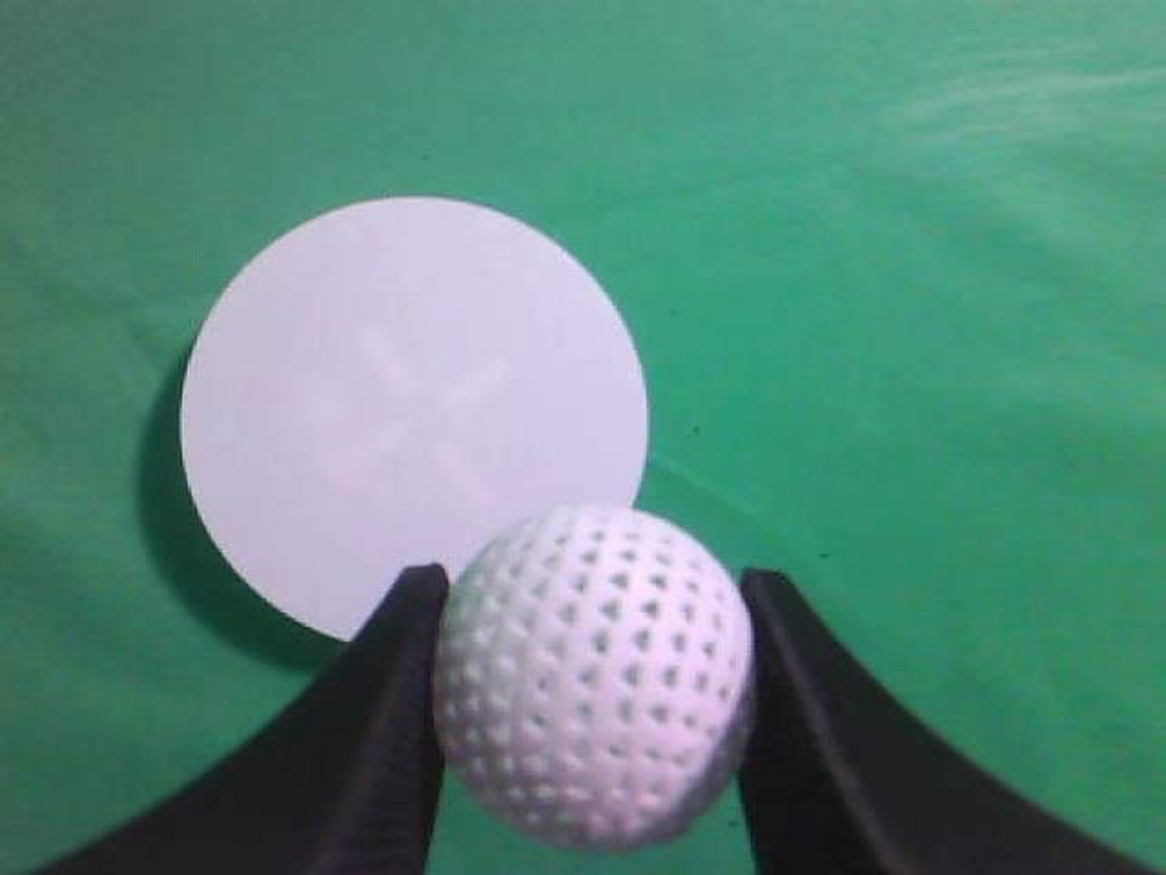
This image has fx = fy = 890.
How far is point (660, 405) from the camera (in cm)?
24.4
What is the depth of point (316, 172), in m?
0.26
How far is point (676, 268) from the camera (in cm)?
24.8
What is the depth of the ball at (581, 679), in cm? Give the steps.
Actual size: about 3.5 cm
Edge pixels: (434, 679), (751, 679)
Apparent size = 751 - 434 = 317 px
Distance = focal length * actual size / apparent size = 890 * 3.5 / 317 = 9.8 cm
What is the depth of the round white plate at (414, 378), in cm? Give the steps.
Actual size: about 11.8 cm
Edge pixels: (194, 494), (605, 297)
Apparent size = sqrt((605 - 194)^2 + (494 - 297)^2) = 456 px
Distance = focal length * actual size / apparent size = 890 * 11.8 / 456 = 23.0 cm
